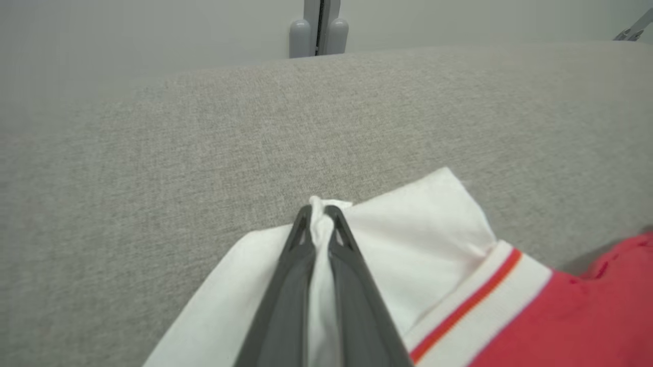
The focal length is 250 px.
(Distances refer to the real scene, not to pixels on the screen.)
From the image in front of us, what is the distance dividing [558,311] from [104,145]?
0.703 ft

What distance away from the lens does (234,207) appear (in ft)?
0.351

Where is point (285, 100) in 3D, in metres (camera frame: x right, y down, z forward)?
(-0.026, -0.057, 0.151)

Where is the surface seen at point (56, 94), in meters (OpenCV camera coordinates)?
(-0.165, -0.060, 0.139)

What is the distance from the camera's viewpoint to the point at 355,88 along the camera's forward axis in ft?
0.542

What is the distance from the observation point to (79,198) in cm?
10.2

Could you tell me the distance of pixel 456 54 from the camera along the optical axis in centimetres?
21.5

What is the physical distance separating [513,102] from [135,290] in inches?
9.57

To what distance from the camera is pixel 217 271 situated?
3.58 inches

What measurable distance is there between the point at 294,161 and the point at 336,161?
0.070 feet

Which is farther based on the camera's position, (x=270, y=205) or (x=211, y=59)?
(x=211, y=59)

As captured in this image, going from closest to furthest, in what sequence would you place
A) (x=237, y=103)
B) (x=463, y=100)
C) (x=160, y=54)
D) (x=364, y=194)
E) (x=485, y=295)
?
1. (x=485, y=295)
2. (x=364, y=194)
3. (x=237, y=103)
4. (x=463, y=100)
5. (x=160, y=54)

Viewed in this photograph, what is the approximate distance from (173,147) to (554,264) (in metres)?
0.188

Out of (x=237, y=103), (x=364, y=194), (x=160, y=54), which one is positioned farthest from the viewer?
(x=160, y=54)

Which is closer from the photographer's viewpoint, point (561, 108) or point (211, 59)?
point (561, 108)

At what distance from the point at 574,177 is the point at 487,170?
0.058 metres

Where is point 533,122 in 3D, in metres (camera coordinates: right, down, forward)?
(0.139, -0.049, 0.165)

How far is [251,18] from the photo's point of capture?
0.413 m

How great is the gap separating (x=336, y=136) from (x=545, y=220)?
11.4 centimetres

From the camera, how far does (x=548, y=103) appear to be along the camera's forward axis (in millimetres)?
182

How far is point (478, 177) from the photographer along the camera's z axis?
5.16 inches

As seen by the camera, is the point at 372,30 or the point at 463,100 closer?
the point at 463,100

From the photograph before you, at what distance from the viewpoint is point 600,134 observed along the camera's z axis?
169mm
